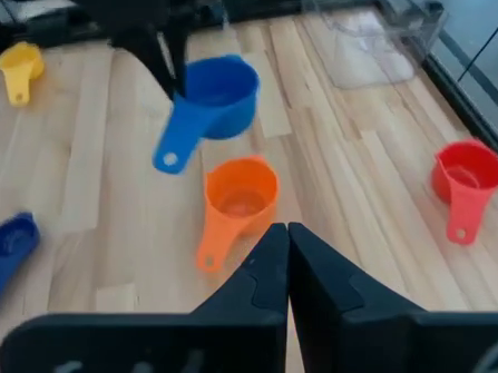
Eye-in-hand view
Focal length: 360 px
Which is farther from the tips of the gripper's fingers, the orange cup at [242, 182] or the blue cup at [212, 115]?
orange cup
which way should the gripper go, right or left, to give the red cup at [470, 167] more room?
left
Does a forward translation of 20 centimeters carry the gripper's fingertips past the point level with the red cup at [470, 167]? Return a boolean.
False
